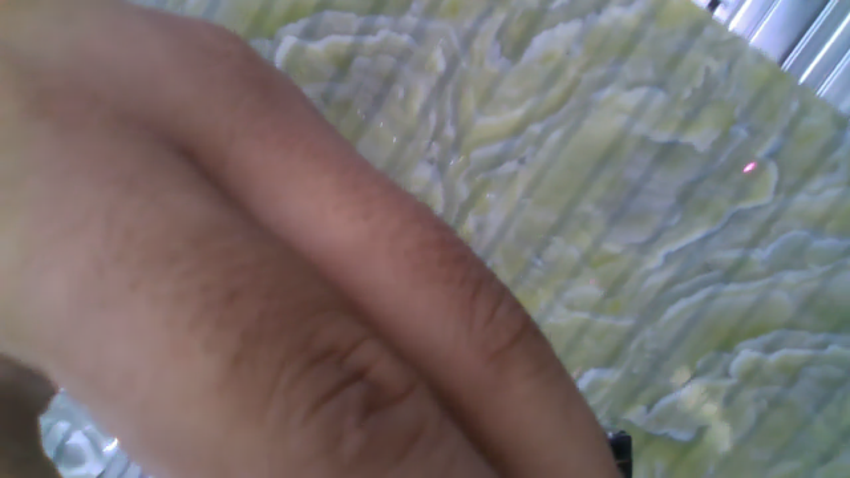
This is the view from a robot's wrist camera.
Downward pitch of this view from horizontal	78 deg
